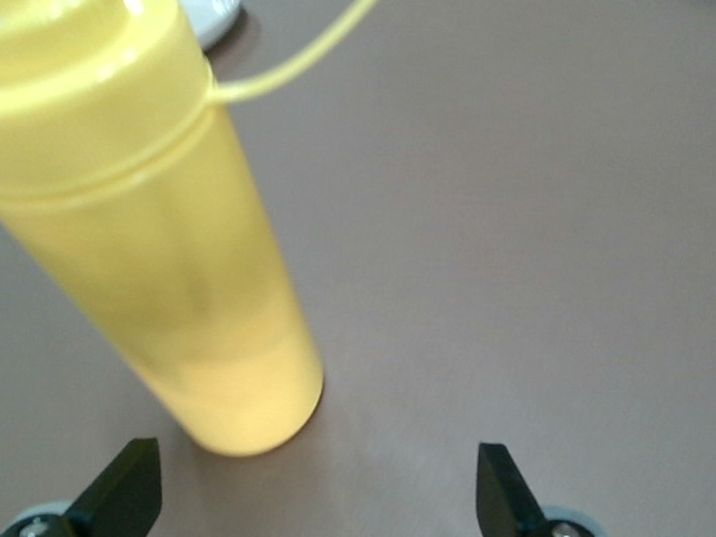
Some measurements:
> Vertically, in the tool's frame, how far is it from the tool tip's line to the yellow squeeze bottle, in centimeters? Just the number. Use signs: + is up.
9.9
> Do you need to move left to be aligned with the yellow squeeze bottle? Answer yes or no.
Yes.
